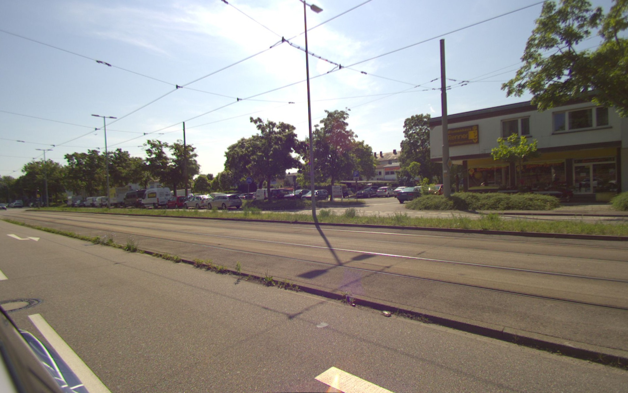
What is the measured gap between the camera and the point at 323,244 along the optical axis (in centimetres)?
900

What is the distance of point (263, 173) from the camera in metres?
32.2

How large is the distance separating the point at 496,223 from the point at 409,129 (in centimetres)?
4787

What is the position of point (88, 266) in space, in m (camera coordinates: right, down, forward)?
(-5.19, 1.62, 7.66)

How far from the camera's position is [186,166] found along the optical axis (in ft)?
147

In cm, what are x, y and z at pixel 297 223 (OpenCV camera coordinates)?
(-53, 121, 1465)

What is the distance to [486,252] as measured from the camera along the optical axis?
7029 mm

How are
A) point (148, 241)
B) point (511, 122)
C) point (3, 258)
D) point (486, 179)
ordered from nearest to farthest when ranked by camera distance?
point (3, 258)
point (148, 241)
point (511, 122)
point (486, 179)

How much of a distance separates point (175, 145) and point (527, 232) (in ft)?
145

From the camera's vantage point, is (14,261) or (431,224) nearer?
(14,261)

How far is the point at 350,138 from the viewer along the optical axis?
34.1m

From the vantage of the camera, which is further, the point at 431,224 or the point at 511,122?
the point at 511,122

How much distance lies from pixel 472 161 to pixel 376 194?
64.9ft

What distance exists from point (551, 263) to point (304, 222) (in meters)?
9.72

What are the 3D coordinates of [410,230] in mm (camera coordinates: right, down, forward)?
(3388, 1143, 10936)

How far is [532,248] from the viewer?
7253mm

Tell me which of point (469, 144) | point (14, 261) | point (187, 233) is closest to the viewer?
point (14, 261)

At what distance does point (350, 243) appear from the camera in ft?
30.0

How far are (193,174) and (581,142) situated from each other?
41327mm

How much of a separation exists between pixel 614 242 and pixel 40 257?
1455 centimetres

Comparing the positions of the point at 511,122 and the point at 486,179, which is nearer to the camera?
the point at 511,122

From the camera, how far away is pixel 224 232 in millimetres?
12904

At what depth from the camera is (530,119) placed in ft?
76.3
